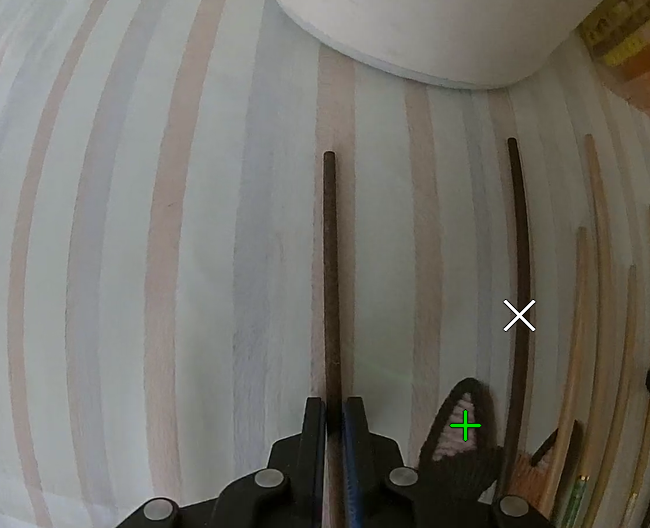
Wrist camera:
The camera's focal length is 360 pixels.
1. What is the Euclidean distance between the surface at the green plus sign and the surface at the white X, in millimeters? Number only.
50
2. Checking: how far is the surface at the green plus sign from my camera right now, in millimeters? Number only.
123
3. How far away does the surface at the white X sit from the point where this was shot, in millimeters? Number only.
130
